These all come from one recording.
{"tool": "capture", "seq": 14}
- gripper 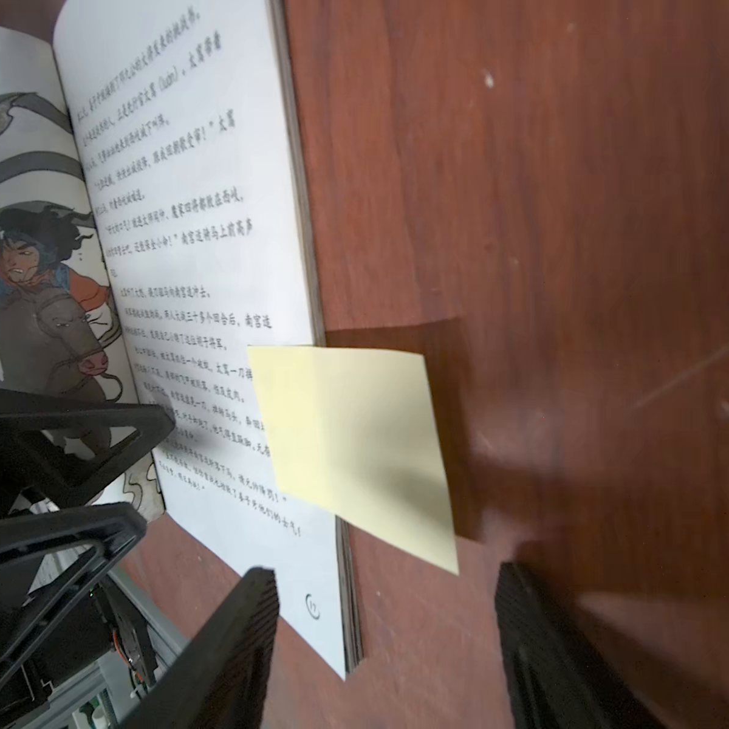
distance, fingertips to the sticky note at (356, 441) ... 3.7 cm
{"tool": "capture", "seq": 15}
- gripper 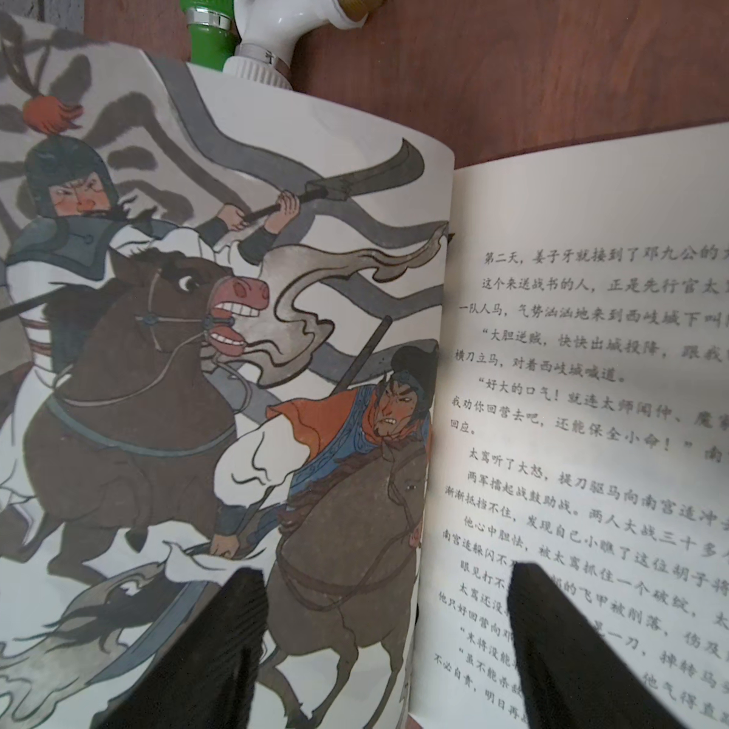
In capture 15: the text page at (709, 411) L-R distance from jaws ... Right 9.4 cm
